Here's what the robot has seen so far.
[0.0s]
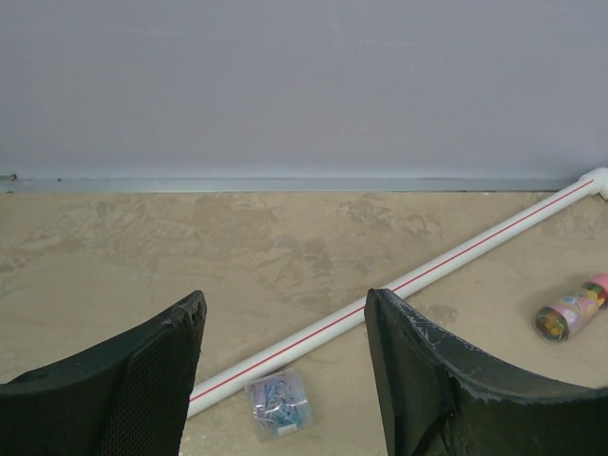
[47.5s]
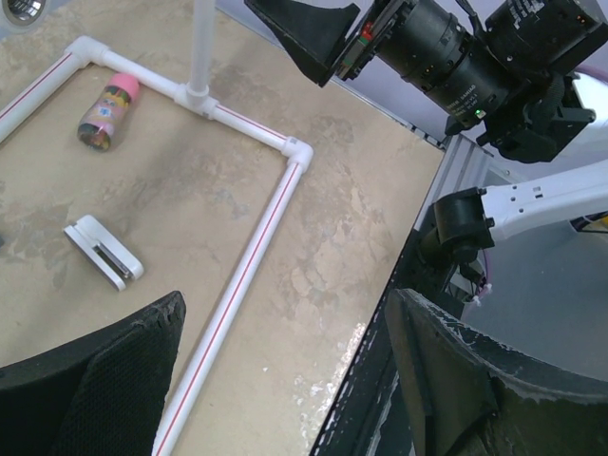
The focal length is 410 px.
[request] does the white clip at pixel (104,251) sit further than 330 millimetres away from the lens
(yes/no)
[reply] yes
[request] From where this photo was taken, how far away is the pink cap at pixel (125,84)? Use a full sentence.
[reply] The z-distance from the camera to the pink cap at pixel (125,84) is 612 millimetres.
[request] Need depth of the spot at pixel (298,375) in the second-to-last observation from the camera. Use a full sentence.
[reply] By my estimate, the spot at pixel (298,375) in the second-to-last observation is 429 millimetres from the camera.
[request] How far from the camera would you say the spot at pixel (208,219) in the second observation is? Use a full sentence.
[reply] The image puts the spot at pixel (208,219) in the second observation at a depth of 588 millimetres.
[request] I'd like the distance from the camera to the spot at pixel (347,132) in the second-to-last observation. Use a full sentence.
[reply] The range from the camera to the spot at pixel (347,132) in the second-to-last observation is 530 millimetres.
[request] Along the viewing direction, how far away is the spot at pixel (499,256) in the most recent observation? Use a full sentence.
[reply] The distance between the lens and the spot at pixel (499,256) in the most recent observation is 694 millimetres.
